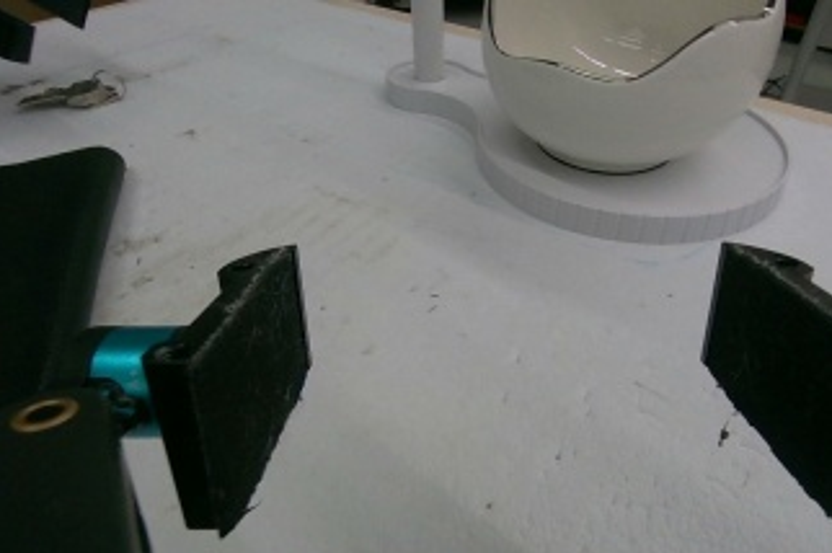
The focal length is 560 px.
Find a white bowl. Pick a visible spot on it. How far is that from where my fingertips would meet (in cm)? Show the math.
Where the fingertips would meet: at (506, 342), depth: about 11.2 cm
White bowl: at (590, 107), depth: about 23.6 cm
Forward = object depth - fingertip depth = 23.6 - 11.2 = 12.4 cm
Right of the fingertips: about 4.5 cm
Down from the fingertips: about -9.2 cm
Total distance = sqrt(forward^2 + right^2 + down^2) = sqrt(12.4^2 + 4.5^2 + (-9.2)^2) = 16.1 cm
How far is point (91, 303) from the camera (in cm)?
22.0
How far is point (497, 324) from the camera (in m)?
0.221
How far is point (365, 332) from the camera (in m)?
0.218
